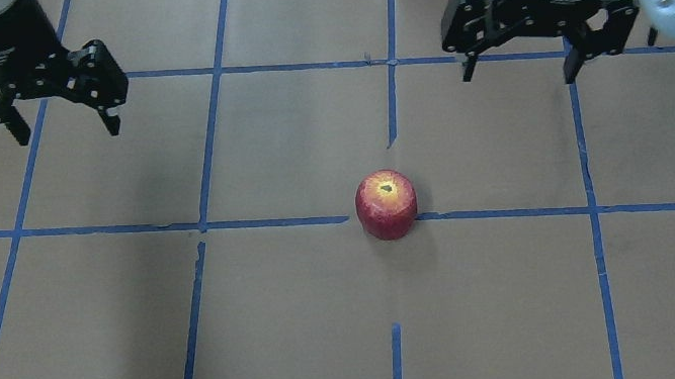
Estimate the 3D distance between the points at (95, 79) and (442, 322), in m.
0.452
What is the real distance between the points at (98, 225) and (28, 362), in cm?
18.4
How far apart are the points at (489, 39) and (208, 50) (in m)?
0.557
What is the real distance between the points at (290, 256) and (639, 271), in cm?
41.8
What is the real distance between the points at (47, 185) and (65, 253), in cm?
10.9
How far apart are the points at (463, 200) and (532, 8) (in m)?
0.395
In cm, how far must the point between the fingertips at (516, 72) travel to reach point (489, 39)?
7.7
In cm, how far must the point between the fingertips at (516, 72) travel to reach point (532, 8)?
12.7
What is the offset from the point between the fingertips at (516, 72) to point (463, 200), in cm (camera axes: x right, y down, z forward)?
-1.7, 10.6, 25.1
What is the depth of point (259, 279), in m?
0.862
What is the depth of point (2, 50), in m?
0.573
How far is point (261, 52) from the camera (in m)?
0.997
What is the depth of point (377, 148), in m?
0.922
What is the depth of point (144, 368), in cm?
82.4
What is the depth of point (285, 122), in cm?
95.1
